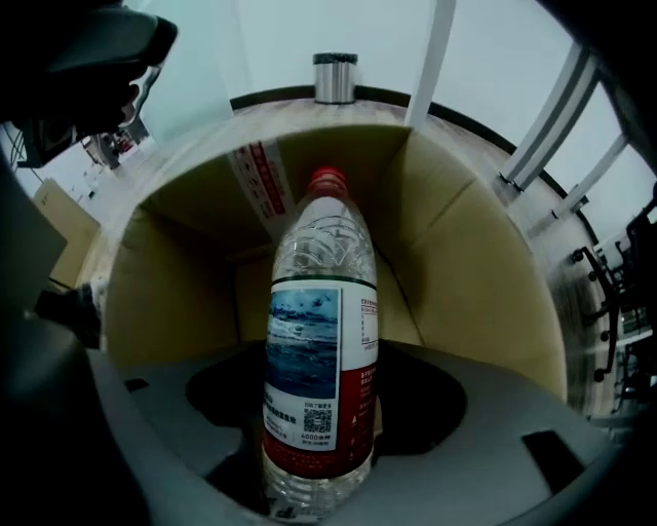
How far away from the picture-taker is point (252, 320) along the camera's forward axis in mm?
200

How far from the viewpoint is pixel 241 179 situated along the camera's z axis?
0.117 metres

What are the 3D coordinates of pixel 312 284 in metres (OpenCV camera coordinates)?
(-0.006, 0.008, 0.064)

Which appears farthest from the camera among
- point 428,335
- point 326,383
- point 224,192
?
point 428,335

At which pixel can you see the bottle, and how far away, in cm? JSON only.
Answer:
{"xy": [319, 338], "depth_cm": 5.8}

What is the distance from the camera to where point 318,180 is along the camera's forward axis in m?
0.102

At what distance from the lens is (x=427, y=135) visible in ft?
0.318

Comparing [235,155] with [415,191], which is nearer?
[235,155]

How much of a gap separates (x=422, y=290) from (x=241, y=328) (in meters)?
0.242

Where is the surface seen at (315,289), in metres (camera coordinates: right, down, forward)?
(-0.005, 0.010, 0.063)

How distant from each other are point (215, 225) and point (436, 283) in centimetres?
24.5

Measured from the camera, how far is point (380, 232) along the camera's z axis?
207 mm

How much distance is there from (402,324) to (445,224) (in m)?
0.136

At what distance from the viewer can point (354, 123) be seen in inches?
3.99

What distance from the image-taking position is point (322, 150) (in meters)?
0.116

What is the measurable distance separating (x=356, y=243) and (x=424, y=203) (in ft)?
0.349

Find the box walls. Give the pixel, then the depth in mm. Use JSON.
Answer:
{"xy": [462, 256], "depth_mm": 104}

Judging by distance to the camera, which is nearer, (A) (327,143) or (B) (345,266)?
(B) (345,266)

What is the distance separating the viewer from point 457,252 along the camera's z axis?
4.24 inches
